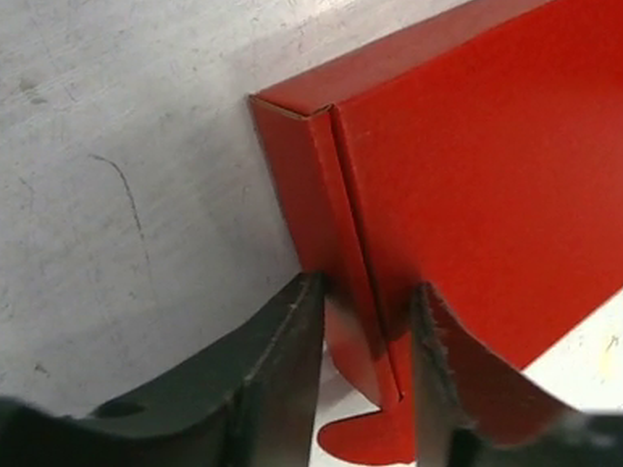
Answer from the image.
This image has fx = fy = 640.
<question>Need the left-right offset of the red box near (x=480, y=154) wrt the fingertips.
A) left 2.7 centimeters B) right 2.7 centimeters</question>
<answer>B</answer>
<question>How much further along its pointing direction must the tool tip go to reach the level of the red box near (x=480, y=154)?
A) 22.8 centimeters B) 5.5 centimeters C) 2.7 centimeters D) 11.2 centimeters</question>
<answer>C</answer>
